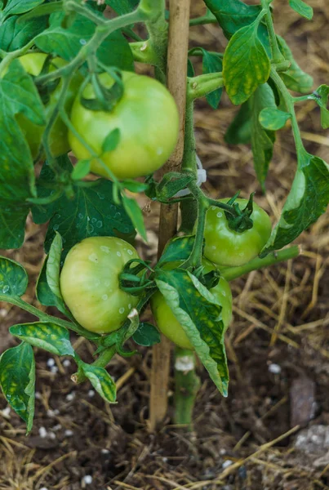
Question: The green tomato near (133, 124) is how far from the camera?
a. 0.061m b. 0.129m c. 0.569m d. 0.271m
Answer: c

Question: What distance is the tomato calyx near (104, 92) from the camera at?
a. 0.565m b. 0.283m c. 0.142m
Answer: a

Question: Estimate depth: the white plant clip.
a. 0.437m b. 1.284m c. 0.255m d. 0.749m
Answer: d

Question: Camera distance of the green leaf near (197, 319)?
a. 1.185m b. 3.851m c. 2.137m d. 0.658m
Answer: d

